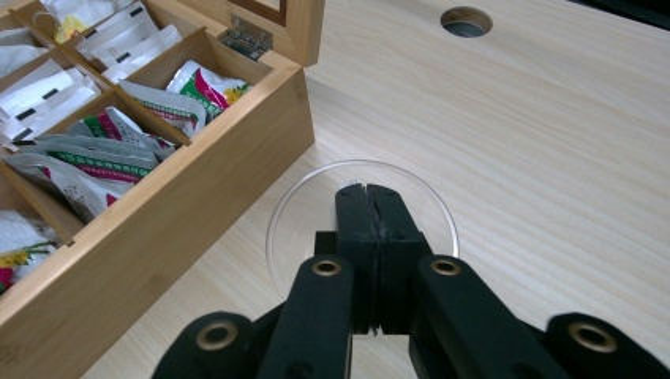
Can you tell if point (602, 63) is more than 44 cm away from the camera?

no

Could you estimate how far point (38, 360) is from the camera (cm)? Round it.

16

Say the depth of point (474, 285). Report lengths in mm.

66

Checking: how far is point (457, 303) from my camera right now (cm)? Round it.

6

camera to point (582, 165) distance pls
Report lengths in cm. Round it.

25

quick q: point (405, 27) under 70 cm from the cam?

yes

